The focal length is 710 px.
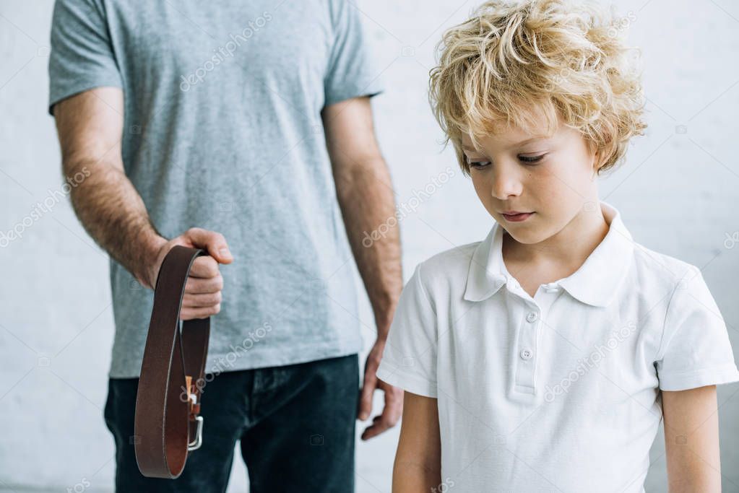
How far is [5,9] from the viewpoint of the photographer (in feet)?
7.50

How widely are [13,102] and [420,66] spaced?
1.32 m

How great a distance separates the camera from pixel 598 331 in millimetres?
782

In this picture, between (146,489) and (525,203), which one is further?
(146,489)

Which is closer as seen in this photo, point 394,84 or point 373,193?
point 373,193

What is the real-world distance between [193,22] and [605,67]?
2.08 feet

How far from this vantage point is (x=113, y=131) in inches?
42.8

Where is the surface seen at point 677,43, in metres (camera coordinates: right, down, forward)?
(0.84, -0.55, 1.95)

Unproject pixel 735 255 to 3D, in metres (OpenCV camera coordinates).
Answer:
(1.01, 0.02, 1.97)

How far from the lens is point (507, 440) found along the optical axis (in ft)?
2.56

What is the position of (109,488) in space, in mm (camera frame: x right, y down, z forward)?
(-897, 834, 2457)

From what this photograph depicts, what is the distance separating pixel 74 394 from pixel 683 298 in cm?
213

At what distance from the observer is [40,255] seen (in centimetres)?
231

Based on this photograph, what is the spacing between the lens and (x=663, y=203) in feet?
6.57

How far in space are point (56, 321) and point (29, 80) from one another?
31.0 inches

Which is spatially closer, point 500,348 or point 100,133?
point 500,348

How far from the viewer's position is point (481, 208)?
2107 millimetres

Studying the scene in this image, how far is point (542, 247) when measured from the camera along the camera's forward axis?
0.84 meters

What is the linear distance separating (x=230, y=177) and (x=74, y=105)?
27 cm

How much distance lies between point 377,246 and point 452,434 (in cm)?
48

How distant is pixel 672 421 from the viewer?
2.48ft

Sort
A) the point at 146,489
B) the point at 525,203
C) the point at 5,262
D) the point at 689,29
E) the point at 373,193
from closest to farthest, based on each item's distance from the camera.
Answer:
the point at 525,203 → the point at 146,489 → the point at 373,193 → the point at 689,29 → the point at 5,262

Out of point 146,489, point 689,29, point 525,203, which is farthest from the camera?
point 689,29
